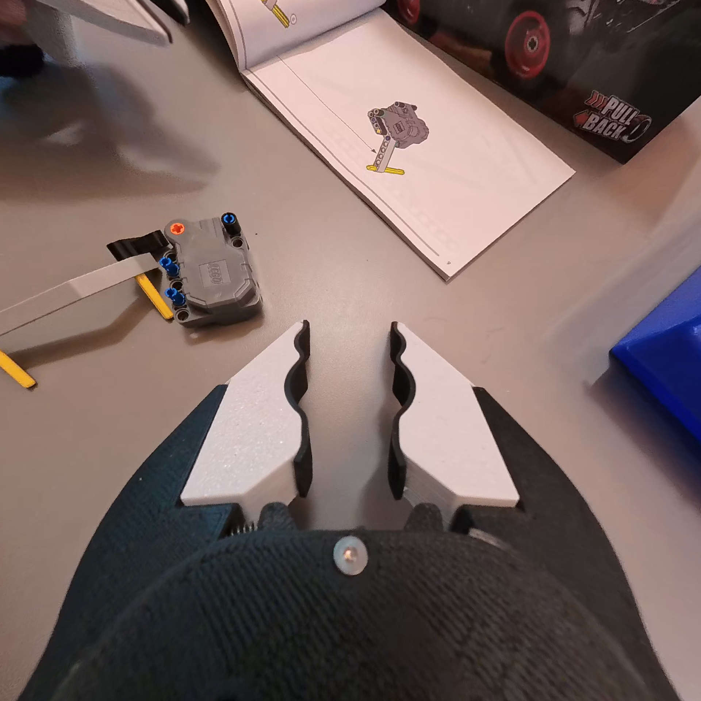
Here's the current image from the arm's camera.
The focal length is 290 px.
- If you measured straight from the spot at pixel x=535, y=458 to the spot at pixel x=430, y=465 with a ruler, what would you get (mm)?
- Around 26 millimetres, point to point.
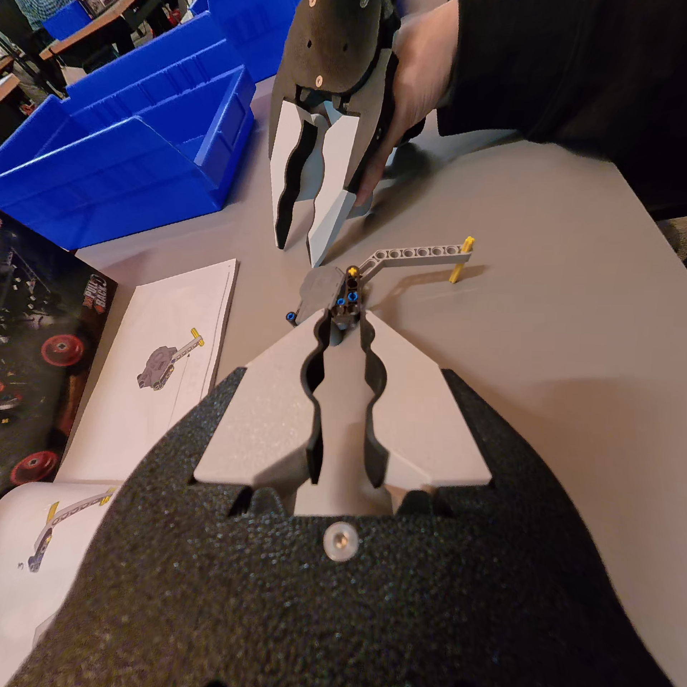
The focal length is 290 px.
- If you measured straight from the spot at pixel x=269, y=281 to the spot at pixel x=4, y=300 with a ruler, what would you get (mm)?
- Around 205 millimetres, point to point.
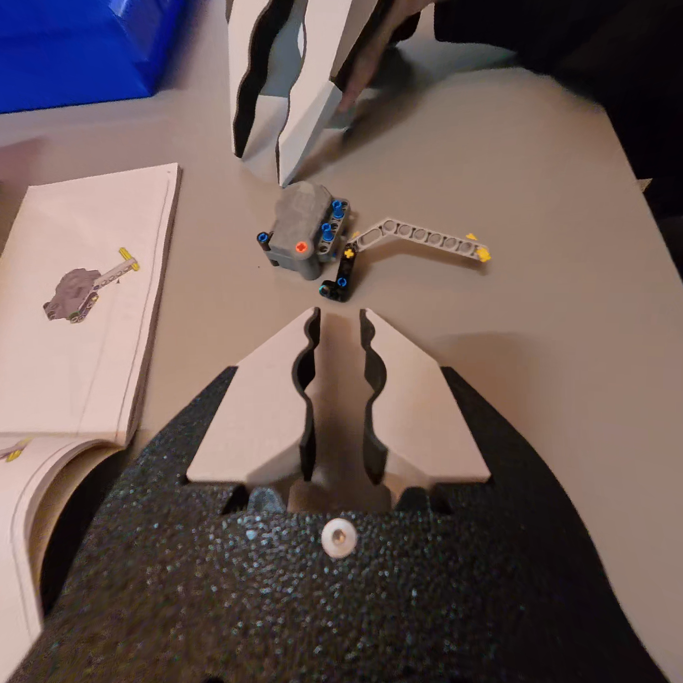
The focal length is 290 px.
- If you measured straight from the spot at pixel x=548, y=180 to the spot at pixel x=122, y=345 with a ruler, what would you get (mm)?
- Around 278 millimetres, point to point.
